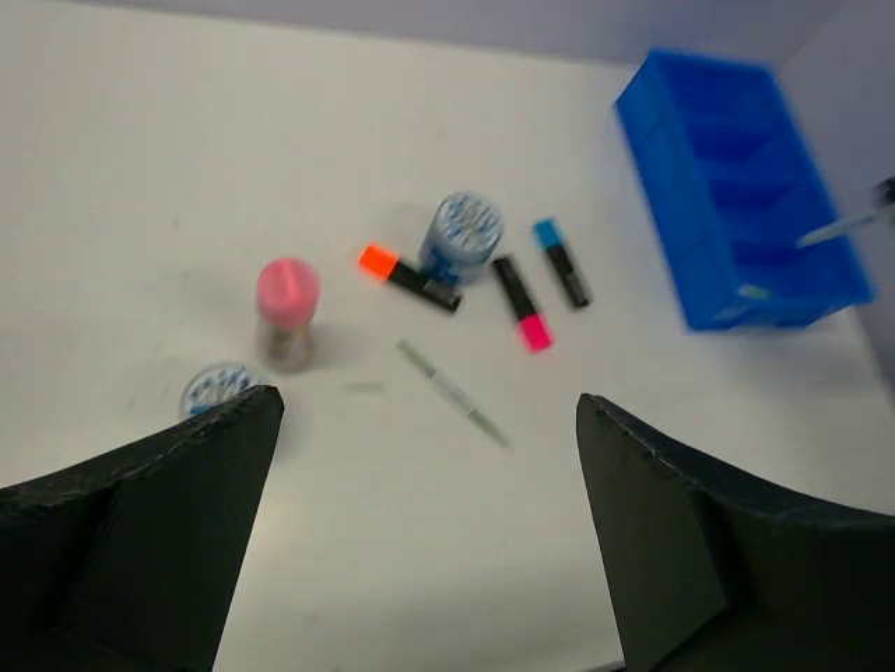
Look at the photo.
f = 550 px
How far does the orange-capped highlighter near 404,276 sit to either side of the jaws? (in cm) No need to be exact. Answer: About 4 centimeters to the left, I think.
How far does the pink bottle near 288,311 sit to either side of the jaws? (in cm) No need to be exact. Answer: About 10 centimeters to the left, I think.
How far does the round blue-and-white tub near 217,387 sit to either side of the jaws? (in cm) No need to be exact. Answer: About 16 centimeters to the left, I think.
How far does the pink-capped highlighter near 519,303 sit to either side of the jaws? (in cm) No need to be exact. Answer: About 8 centimeters to the right, I think.
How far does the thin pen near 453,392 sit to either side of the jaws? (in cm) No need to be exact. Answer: About 1 centimeter to the right, I think.
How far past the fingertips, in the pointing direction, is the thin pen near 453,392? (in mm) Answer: Close to 206 millimeters.
